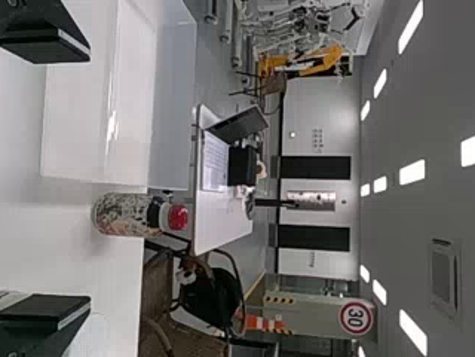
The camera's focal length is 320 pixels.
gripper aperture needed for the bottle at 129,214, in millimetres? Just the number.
57
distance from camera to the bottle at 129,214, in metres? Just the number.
0.456
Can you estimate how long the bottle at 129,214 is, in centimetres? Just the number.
13.8
